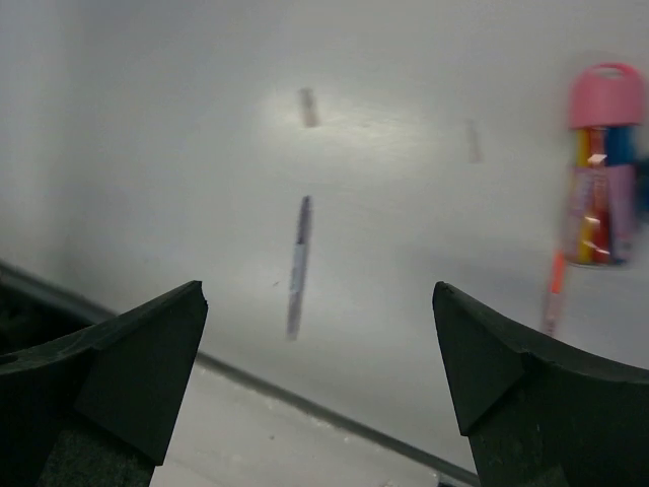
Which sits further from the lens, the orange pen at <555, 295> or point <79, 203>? Point <79, 203>, it's more distant.
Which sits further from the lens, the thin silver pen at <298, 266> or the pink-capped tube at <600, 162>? The thin silver pen, it's more distant.
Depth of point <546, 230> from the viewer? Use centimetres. It's about 30.6 centimetres away.
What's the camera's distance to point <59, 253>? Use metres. That's 0.498 metres.
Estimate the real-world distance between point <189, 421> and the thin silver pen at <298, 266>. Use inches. Estimated: 9.6 inches.
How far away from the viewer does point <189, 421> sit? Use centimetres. That's 46.2 centimetres.
